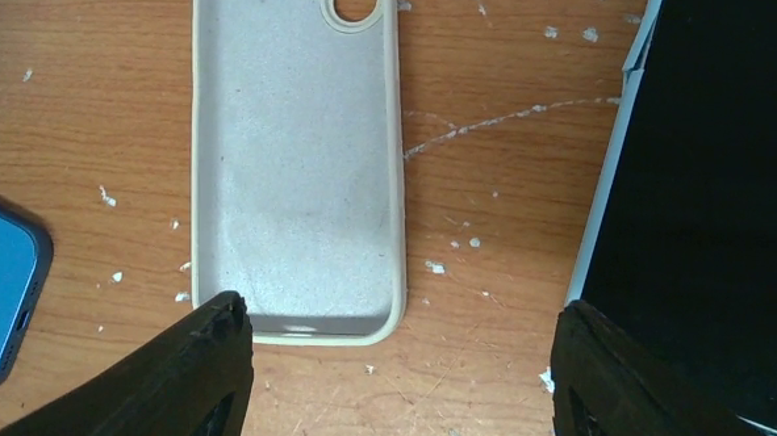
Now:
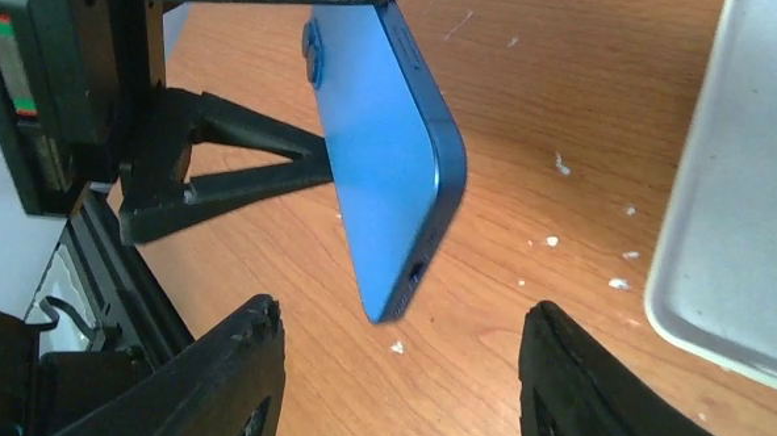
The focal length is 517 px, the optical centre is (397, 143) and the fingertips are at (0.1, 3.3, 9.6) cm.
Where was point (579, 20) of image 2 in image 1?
[87, 41]
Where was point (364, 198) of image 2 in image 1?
out of view
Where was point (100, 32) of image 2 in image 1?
out of view
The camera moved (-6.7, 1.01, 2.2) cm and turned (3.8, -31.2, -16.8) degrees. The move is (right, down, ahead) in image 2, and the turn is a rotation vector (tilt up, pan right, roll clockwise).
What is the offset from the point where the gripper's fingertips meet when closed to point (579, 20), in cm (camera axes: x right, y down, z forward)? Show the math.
Match in image 1: (87, 41)
Lens distortion: small
Corrected for the turn = (87, 41) rotated by (-3.8, 31.2, 16.8) degrees = (428, 53)
Parallax in x = 428 - 579 = -151 px
Pixels from centre = 428 - 397 = 31 px
Depth = (focal length * move right - pixels from centre * move ahead) / parallax = (517 * (-6.7) - 31 * 2.2) / (-151) = (-3463.9 - 68.2) / (-151) = -3532.1 / (-151) = 23.4 cm
Right of the camera = (x - centre x) * depth / focal length = (579 - 397) * 23.4 / 517 = 8.2 cm
Down from the camera = (y - centre y) * depth / focal length = (20 - 143) * 23.4 / 517 = -5.6 cm
From the fingertips = (right, down, depth) - fingertips = (8.2, -5.6, 23.4) - (0.1, 3.3, 9.6) = (8.1, -8.9, 13.8) cm
Would the fingertips close on that exact spot? no
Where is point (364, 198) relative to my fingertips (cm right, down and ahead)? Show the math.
Match in image 1: out of view, so can't triangulate
Depth by eye ≈ 14.7 cm
Right of the camera = (x - centre x) * depth / focal length = (364 - 397) * 14.7 / 517 = -0.9 cm
Down from the camera = (y - centre y) * depth / focal length = (198 - 143) * 14.7 / 517 = 1.6 cm
From the fingertips = (right, down, depth) - fingertips = (-0.9, 1.6, 14.7) - (0.1, 3.3, 9.6) = (-1.0, -1.7, 5.1) cm
Would the fingertips close on that exact spot? no
